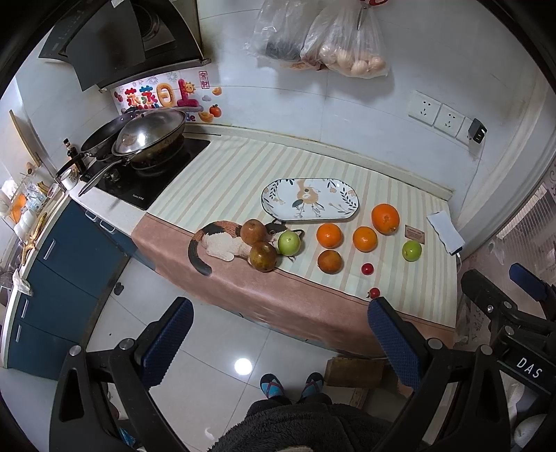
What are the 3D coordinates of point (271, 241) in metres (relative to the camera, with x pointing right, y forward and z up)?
(-0.021, 0.541, -0.013)

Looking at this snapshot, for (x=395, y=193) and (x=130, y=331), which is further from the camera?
(x=130, y=331)

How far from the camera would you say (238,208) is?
1.972 ft

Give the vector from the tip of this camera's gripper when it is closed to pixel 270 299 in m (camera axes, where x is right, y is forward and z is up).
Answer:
(-0.019, 0.330, -0.106)

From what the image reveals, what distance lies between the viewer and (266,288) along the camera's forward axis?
0.47 meters

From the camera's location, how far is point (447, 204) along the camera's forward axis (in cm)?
62.6

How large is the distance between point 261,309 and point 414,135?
2.298 feet

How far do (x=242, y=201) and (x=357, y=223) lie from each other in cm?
33.6

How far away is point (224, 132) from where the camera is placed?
81.6 centimetres

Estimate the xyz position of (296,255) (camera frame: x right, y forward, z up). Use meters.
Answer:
(0.043, 0.521, -0.046)

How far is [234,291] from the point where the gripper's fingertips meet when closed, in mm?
381

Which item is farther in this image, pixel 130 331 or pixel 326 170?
pixel 130 331

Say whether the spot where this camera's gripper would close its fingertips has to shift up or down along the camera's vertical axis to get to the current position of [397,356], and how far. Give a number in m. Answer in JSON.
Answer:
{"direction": "down", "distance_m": 0.020}

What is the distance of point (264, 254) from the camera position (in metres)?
0.46

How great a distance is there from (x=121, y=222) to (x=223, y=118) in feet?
1.88

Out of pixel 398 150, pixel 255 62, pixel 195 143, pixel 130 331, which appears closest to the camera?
pixel 255 62

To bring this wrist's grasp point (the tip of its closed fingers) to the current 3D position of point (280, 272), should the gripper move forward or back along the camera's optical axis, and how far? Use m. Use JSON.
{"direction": "forward", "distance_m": 0.365}

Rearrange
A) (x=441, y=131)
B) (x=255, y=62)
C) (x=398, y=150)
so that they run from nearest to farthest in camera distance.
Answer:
(x=441, y=131) < (x=255, y=62) < (x=398, y=150)

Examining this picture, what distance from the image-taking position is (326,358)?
1042mm

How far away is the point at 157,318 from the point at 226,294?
3.178 ft

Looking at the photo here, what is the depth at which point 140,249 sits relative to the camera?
59.4 centimetres

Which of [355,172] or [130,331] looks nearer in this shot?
[355,172]

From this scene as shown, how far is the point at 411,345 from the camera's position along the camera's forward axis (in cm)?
6.8

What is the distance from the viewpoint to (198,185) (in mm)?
658

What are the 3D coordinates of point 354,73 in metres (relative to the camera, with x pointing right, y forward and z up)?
(0.192, 0.402, 0.413)

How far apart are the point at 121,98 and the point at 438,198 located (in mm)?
1677

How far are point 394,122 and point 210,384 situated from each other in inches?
58.01
